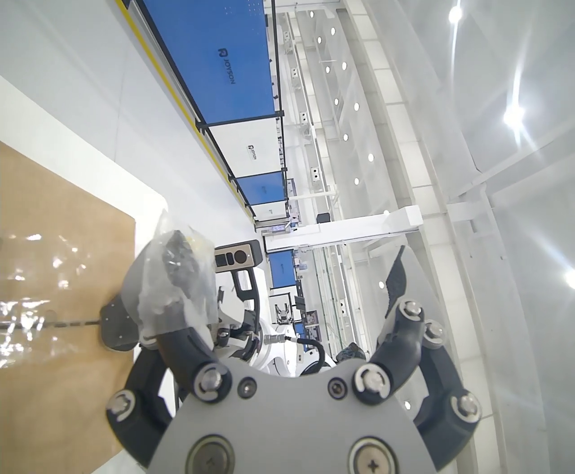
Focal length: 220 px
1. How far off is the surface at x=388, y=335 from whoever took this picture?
about 3.0 in
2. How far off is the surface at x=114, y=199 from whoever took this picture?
about 8.8 in
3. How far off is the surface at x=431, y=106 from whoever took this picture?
about 172.1 in
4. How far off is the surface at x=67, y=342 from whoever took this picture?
about 5.8 in
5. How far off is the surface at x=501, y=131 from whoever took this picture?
about 129.1 in
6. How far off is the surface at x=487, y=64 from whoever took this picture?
about 123.5 in
